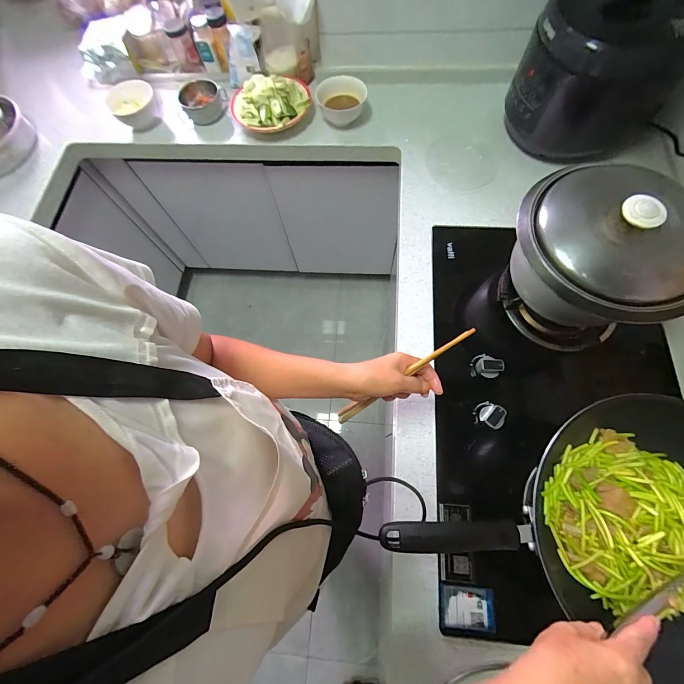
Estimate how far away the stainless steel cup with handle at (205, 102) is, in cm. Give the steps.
Opposite edges: (178, 100), (226, 100)
Physical span ~ 12.7 cm
Span in the image = 226 - 178 = 48 px
Focal length ~ 320 px
Distance = focal length * physical span / span in the image = 320 * 12.7 / 48 = 84.7 cm
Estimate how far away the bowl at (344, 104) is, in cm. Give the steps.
Opposite edges: (341, 75), (341, 128)
Physical span ~ 13.6 cm
Span in the image = 128 - 75 = 53 px
Distance = focal length * physical span / span in the image = 320 * 13.6 / 53 = 82.1 cm
